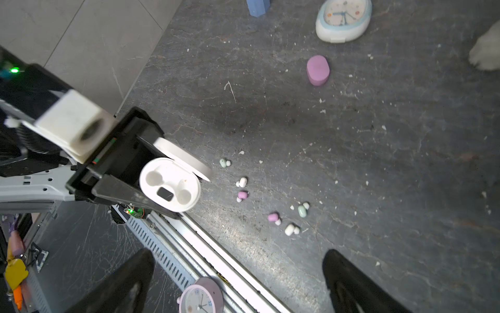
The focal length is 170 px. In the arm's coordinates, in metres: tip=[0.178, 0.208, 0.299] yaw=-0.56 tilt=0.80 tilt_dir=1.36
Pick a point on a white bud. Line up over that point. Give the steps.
White bud: pixel (289, 229)
Going straight down, the gripper lands at: (284, 221)
Gap right in the picture ≈ 0.010 m
Gap up in the picture ≈ -0.014 m
Picture right, in the arm's axes = (cos(yaw), sin(yaw)) = (cos(-0.56), sin(-0.56)) = (0.847, -0.531)
Picture up, in the arm's axes = (-sin(yaw), cos(yaw)) = (0.531, 0.847)
Move = gap right · picture right + gap up · picture up = 0.010 · (0.847, -0.531) + (-0.014) · (0.531, 0.847) = (0.001, -0.017) m
Target = tip + move = (0.178, 0.208) + (0.001, -0.017) = (0.179, 0.191) m
Distance to move = √(0.001² + (-0.017)²) = 0.017 m
Lined up before moving (within 0.02 m)? 0.017 < 0.02, so yes
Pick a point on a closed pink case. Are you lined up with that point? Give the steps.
Closed pink case: pixel (318, 70)
Going straight down, the gripper lands at: (284, 221)
Gap right in the picture ≈ 0.094 m
Gap up in the picture ≈ 0.290 m
Picture right, in the arm's axes = (cos(yaw), sin(yaw)) = (cos(-0.56), sin(-0.56)) = (0.847, -0.531)
Picture up, in the arm's axes = (-sin(yaw), cos(yaw)) = (0.531, 0.847)
Move = gap right · picture right + gap up · picture up = 0.094 · (0.847, -0.531) + 0.290 · (0.531, 0.847) = (0.234, 0.196) m
Target = tip + move = (0.178, 0.208) + (0.234, 0.196) = (0.412, 0.404) m
Distance to move = √(0.234² + 0.196²) = 0.305 m
Lined up (within 0.02 m)? 0.305 ≥ 0.02, so no
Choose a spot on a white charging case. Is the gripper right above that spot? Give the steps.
White charging case: pixel (170, 186)
Going straight down, the gripper lands at: (284, 221)
Gap right in the picture ≈ -0.085 m
Gap up in the picture ≈ 0.043 m
Picture right, in the arm's axes = (cos(yaw), sin(yaw)) = (cos(-0.56), sin(-0.56)) = (0.847, -0.531)
Picture up, in the arm's axes = (-sin(yaw), cos(yaw)) = (0.531, 0.847)
Move = gap right · picture right + gap up · picture up = -0.085 · (0.847, -0.531) + 0.043 · (0.531, 0.847) = (-0.049, 0.082) m
Target = tip + move = (0.178, 0.208) + (-0.049, 0.082) = (0.129, 0.290) m
Distance to move = √((-0.049)² + 0.082²) = 0.096 m
Lined up (within 0.02 m)? 0.096 ≥ 0.02, so no
